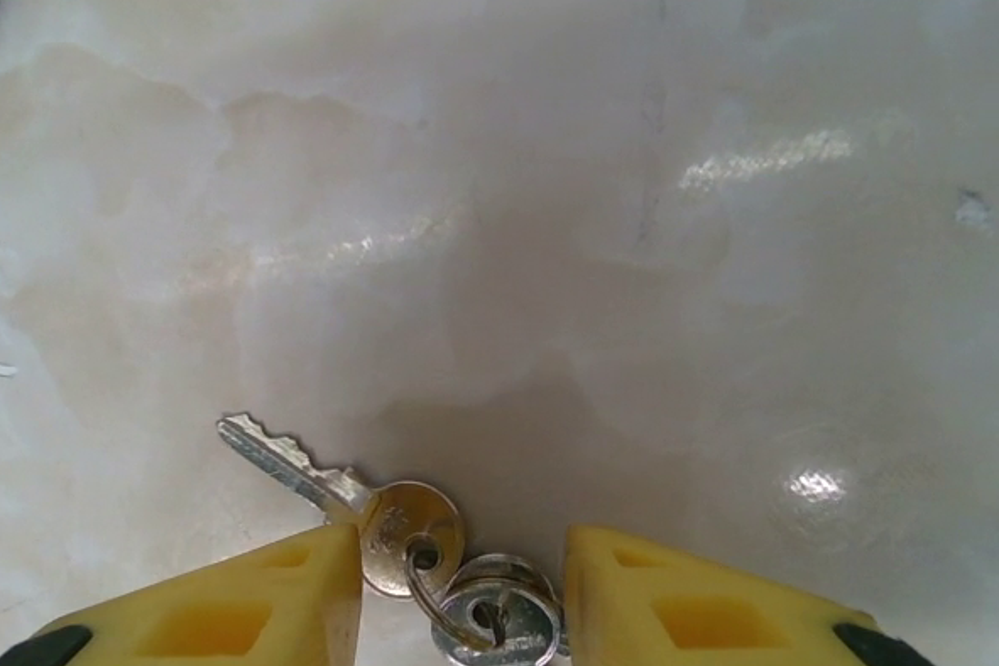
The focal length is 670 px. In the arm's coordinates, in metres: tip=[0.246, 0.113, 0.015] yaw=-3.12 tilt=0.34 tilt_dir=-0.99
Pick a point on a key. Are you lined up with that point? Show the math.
Key: pixel (393, 514)
Where the gripper would land: (471, 532)
Offset right in the image ≈ -0.012 m
Offset up in the image ≈ 0.002 m
Image right, in the arm's axes = (cos(yaw), sin(yaw)) = (cos(-3.12), sin(-3.12)) = (-1.000, -0.022)
Image up, in the arm's axes = (-sin(yaw), cos(yaw)) = (0.022, -1.000)
Move = offset right × image right + offset up × image up = -0.012 × (-1.000, -0.022) + 0.002 × (0.022, -1.000) = (0.012, -0.002) m
Target = tip + move = (0.246, 0.113) + (0.012, -0.002) = (0.258, 0.111) m
Length of the move = √(0.012² + (-0.002)²) = 0.012 m
Lined up (within 0.02 m)? 0.012 < 0.02, so yes
